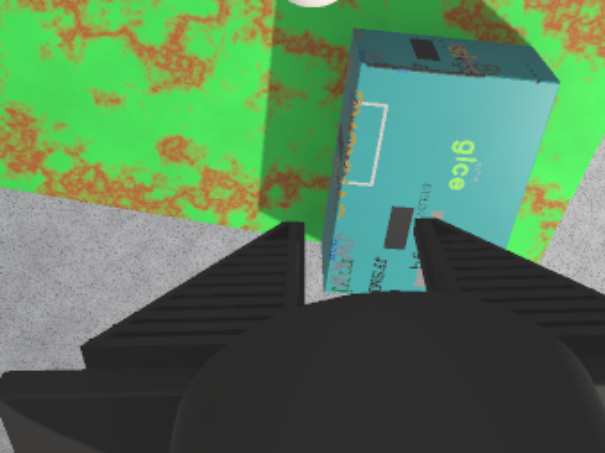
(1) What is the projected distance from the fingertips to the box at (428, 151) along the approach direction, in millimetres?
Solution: 196 mm.
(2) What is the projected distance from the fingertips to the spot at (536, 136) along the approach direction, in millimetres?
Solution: 197 mm.
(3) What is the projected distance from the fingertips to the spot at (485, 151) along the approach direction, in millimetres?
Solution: 197 mm.
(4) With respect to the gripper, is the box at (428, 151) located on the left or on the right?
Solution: Right.
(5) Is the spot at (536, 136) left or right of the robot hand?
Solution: Right.
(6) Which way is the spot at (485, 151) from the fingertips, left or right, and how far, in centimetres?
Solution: Right 8.7 cm.
